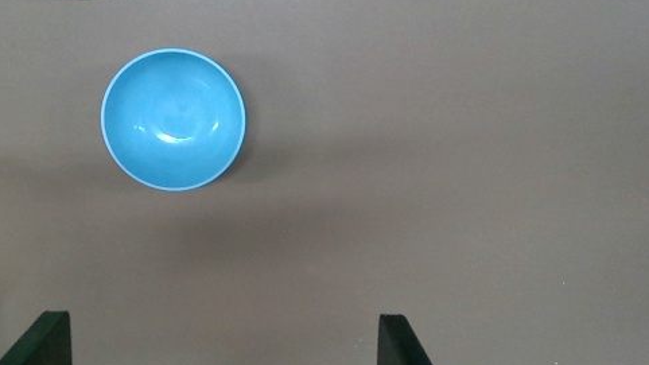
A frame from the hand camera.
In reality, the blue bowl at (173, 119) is 0.13 m wide.
